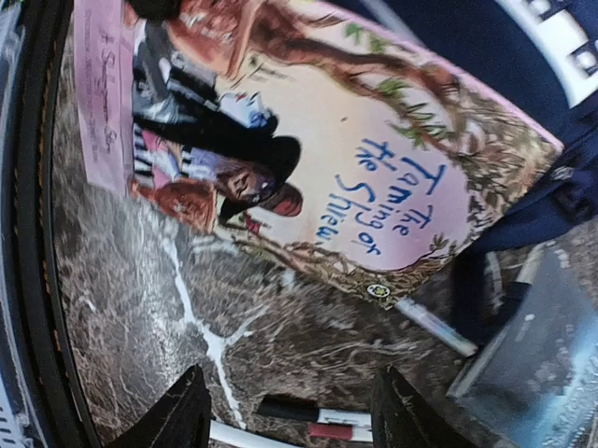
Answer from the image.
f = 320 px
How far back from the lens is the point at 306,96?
Its depth is about 10.5 cm.
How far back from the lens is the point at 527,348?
Its depth is about 19.1 cm.
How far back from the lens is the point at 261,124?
Its depth is about 11.8 cm.
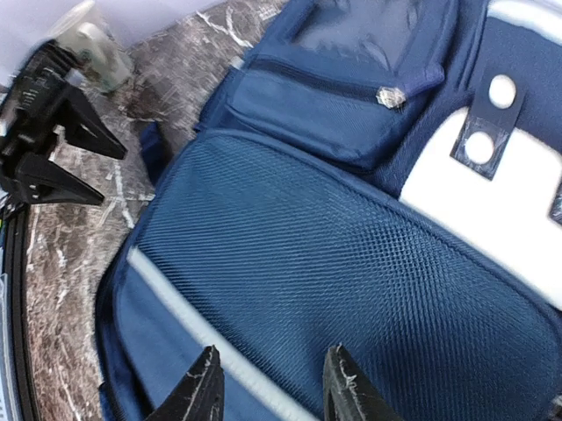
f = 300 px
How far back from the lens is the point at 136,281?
Its depth is about 17.2 cm.
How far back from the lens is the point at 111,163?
Its depth is about 33.7 cm.
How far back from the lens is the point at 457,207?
Its depth is about 11.7 cm.
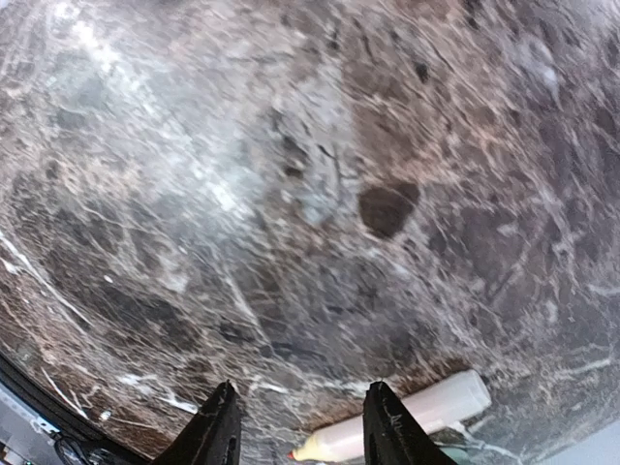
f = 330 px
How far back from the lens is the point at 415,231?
Its depth is about 8.5 cm.
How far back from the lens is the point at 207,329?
Its depth is about 11.0 cm.
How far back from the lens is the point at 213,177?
Its depth is about 8.1 cm.
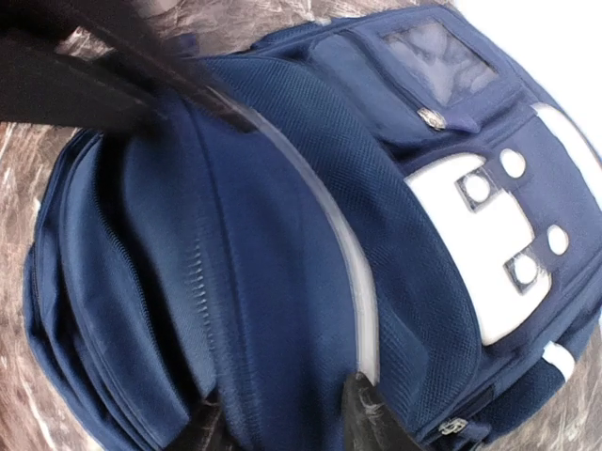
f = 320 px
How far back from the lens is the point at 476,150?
Its depth is about 18.0 cm.
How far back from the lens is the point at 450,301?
Its depth is about 15.1 cm.
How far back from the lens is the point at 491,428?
Its depth is about 16.6 cm.
